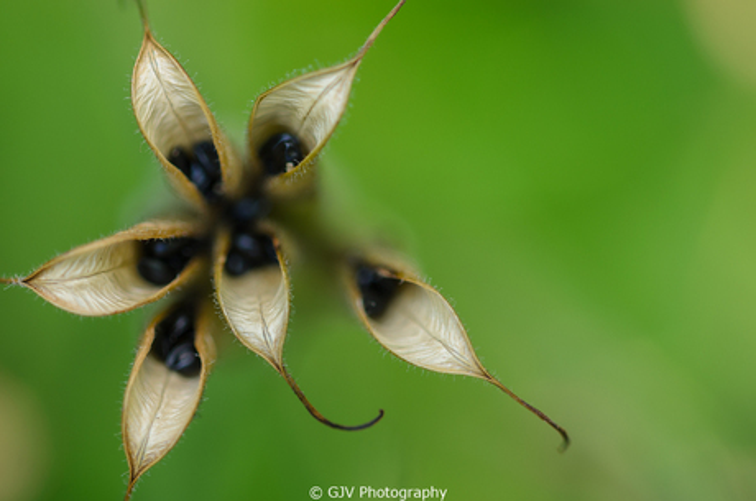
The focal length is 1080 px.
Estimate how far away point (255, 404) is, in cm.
10.9
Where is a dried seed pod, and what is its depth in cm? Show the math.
Location: (418, 324)
Edges: (345, 266), (567, 444)
Apparent span = sqrt((567 - 345)^2 + (444 - 266)^2) = 285 px
Physical span: about 2.3 cm
Depth = focal length * physical span / apparent span = 1080 * 2.3 / 285 = 8.7 cm
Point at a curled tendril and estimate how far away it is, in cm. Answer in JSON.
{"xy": [319, 414], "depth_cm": 7.8}
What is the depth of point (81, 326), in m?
0.106
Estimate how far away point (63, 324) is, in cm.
10.6
